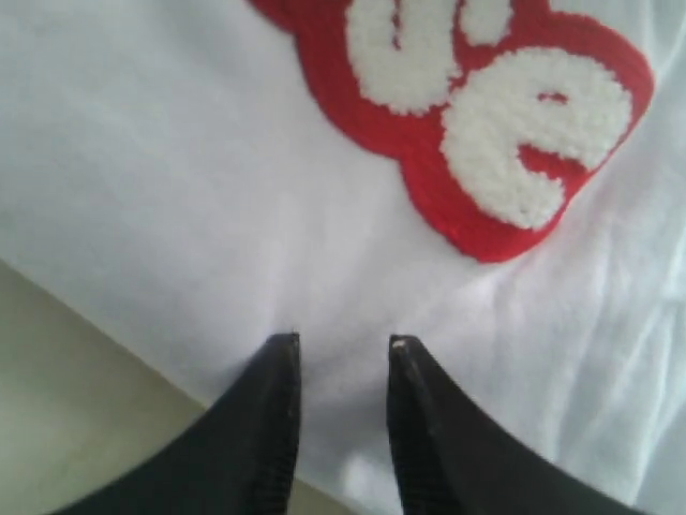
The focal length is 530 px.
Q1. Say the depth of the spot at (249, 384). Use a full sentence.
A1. From the viewpoint of this photo, the spot at (249, 384) is 3.6 inches away.

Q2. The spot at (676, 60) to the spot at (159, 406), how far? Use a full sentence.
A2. Measured in 3D, the distance from the spot at (676, 60) to the spot at (159, 406) is 6.2 inches.

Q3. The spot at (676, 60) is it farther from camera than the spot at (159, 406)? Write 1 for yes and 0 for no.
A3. 1

